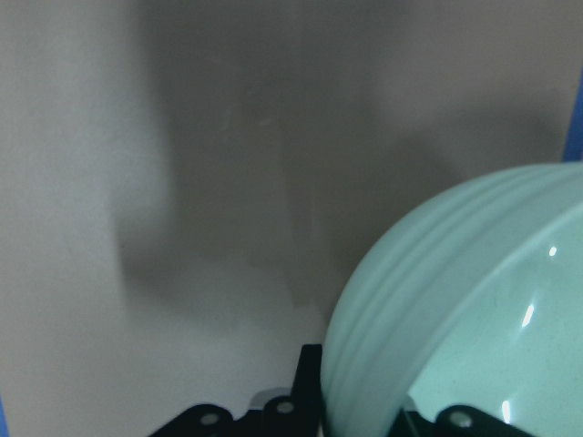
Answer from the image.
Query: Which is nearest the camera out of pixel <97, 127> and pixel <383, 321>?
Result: pixel <383, 321>
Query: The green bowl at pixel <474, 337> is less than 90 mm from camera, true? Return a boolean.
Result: false
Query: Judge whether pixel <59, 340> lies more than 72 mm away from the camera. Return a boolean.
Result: true
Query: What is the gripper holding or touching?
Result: Bowl
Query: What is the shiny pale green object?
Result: Bowl
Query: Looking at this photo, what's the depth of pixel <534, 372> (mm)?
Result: 163 mm
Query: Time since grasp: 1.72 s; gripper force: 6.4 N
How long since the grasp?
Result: It has been 1.72 s since the grasp.
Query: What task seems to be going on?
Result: The gripper seems to be moving a mint green bowl.
